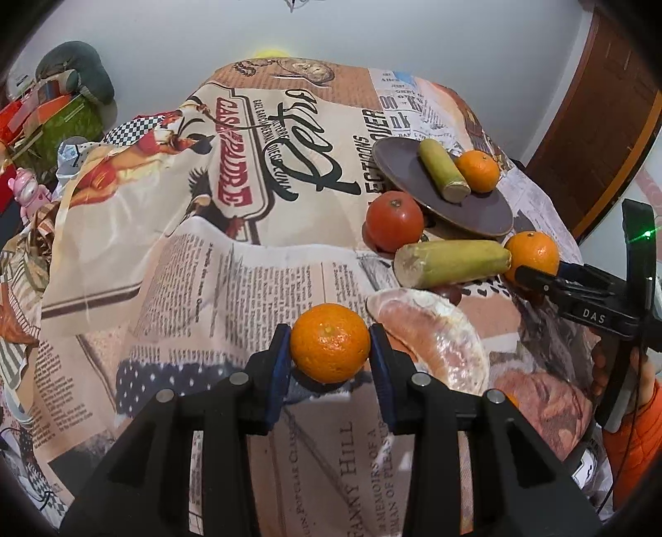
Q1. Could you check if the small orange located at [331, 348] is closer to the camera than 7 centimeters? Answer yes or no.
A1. no

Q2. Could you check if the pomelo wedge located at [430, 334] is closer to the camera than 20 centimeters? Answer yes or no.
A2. yes

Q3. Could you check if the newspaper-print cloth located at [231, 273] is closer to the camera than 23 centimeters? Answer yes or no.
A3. yes

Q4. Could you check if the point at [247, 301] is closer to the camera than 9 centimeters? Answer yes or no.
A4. no

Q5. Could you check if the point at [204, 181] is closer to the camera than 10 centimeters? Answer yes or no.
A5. no

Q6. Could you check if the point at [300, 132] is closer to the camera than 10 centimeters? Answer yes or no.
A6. no

